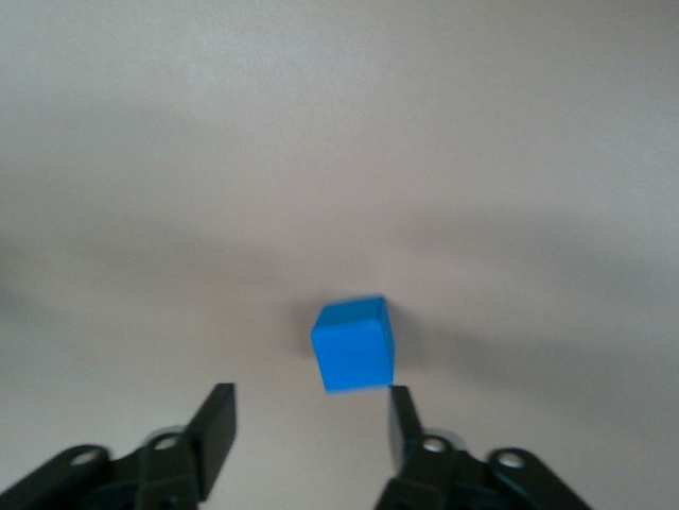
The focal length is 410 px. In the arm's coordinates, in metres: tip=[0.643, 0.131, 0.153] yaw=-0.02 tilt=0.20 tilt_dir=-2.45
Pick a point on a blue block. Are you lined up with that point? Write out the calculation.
Blue block: pixel (354, 342)
Going straight down, the gripper lands at: (346, 316)
Gap right in the picture ~ 0.006 m
Gap up in the picture ~ -0.014 m
Picture right, in the arm's axes = (cos(yaw), sin(yaw)) = (cos(-0.02), sin(-0.02)) = (1.000, -0.020)
Picture up, in the arm's axes = (-sin(yaw), cos(yaw)) = (0.020, 1.000)
Move = gap right * picture right + gap up * picture up = 0.006 * (1.000, -0.020) + (-0.014) * (0.020, 1.000) = (0.006, -0.014) m
Target = tip + move = (0.643, 0.131) + (0.006, -0.014) = (0.649, 0.117) m
Length of the move = sqrt(0.006**2 + (-0.014)**2) = 0.015 m
Lined up (within 0.02 m)? 0.015 < 0.02, so yes
